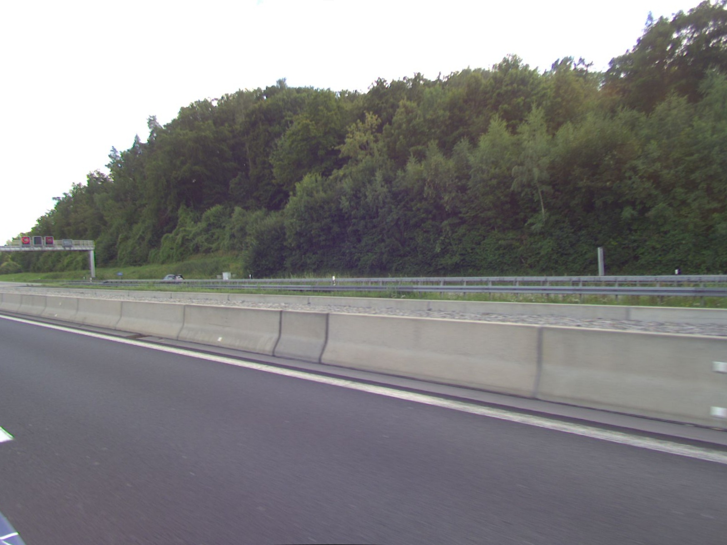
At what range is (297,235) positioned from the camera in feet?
174

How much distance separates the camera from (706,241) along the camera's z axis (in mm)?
32120

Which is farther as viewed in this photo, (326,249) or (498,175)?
(326,249)

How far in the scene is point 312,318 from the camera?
8.00 meters

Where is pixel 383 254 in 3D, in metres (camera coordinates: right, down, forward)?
(2.02, -1.80, 46.89)

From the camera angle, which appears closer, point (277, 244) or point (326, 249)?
point (326, 249)

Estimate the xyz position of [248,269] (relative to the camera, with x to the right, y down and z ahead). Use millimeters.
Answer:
(-15210, -403, 58798)

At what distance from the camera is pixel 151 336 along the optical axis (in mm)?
11233

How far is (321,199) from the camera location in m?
50.6

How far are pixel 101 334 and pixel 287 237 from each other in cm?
4347

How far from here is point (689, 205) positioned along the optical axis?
110ft

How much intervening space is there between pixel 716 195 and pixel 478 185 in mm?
16428

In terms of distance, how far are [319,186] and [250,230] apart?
1993cm

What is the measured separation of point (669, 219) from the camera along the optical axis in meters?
33.2

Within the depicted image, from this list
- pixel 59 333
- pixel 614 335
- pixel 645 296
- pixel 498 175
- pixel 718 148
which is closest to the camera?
pixel 614 335

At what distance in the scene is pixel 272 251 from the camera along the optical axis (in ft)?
192

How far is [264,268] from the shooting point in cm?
5915

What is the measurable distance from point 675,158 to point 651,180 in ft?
9.72

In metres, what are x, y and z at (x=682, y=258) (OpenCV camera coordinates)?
(21.59, -0.93, 32.43)

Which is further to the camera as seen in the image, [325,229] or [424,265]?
[325,229]

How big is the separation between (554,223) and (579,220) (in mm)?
1901

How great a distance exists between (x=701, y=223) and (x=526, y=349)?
33.7 metres

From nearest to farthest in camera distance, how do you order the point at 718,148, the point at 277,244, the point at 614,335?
the point at 614,335 → the point at 718,148 → the point at 277,244
